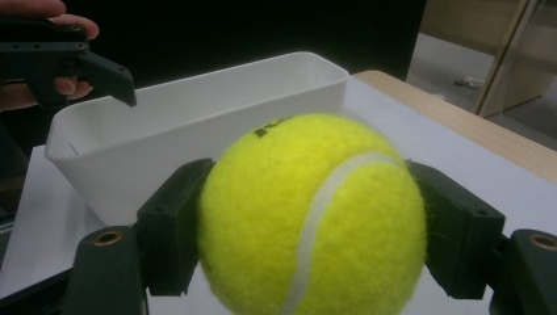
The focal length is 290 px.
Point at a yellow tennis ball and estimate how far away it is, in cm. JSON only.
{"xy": [311, 235], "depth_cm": 5.9}
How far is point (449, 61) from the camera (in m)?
2.245
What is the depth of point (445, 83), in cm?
195.3
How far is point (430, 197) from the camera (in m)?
0.079
